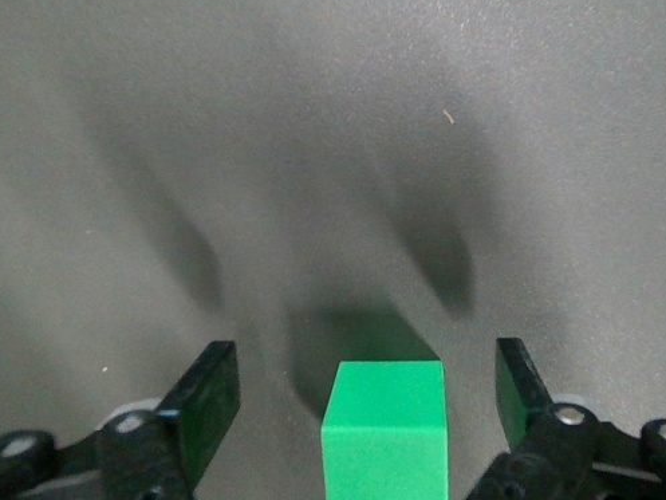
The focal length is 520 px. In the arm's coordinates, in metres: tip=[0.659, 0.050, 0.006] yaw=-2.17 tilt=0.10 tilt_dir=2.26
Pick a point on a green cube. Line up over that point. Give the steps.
Green cube: at (386, 416)
Where the gripper would land: (368, 380)
Gap right in the picture ≈ 0.007 m
Gap up in the picture ≈ 0.002 m
Picture right, in the arm's axes = (cos(yaw), sin(yaw)) = (cos(-2.17), sin(-2.17)) = (-0.564, -0.826)
Picture up, in the arm's axes = (-sin(yaw), cos(yaw)) = (0.826, -0.564)
Move = gap right * picture right + gap up * picture up = 0.007 * (-0.564, -0.826) + 0.002 * (0.826, -0.564) = (-0.002, -0.007) m
Target = tip + move = (0.659, 0.050) + (-0.002, -0.007) = (0.657, 0.043) m
Length of the move = sqrt((-0.002)^2 + (-0.007)^2) = 0.007 m
Lined up already (within 0.02 m)? 0.007 < 0.02, so yes
